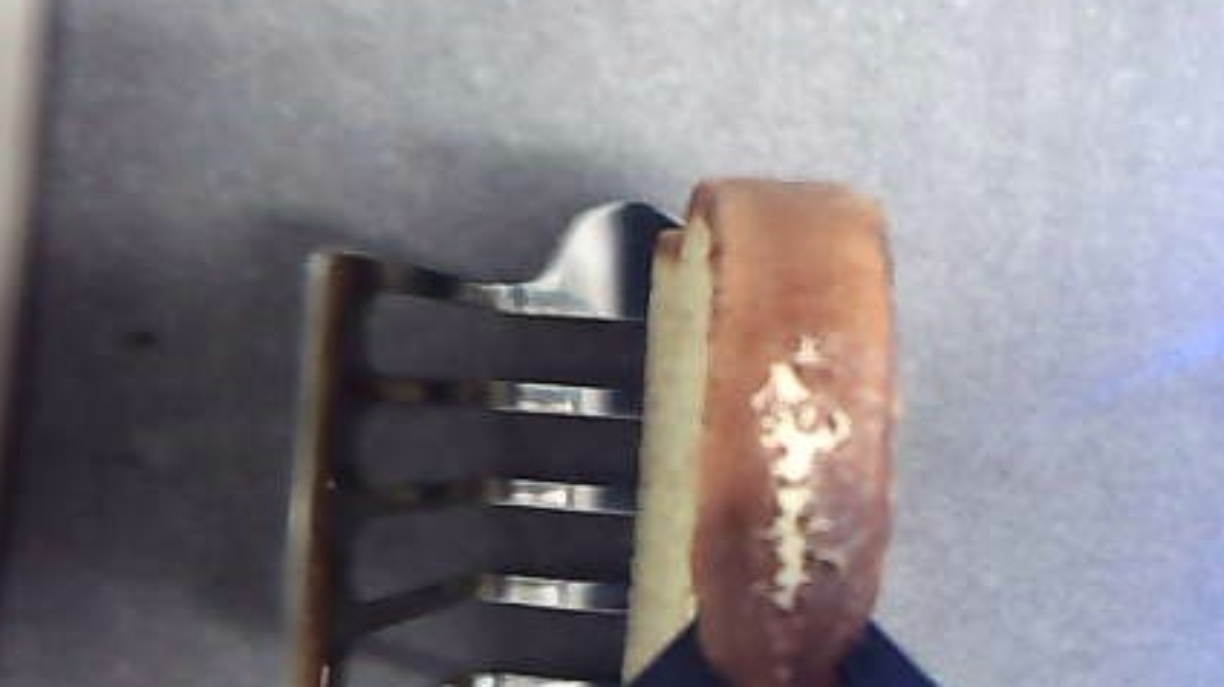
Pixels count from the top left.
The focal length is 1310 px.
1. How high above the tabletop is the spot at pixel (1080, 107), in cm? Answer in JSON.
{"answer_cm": 0.0}
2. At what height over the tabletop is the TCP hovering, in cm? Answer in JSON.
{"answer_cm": 12.7}
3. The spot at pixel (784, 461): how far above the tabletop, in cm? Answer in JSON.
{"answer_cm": 16.0}
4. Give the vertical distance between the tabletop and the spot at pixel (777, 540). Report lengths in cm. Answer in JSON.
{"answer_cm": 16.0}
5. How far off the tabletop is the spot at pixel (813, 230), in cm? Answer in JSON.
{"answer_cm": 15.0}
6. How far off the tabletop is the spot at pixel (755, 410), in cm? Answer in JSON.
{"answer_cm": 16.0}
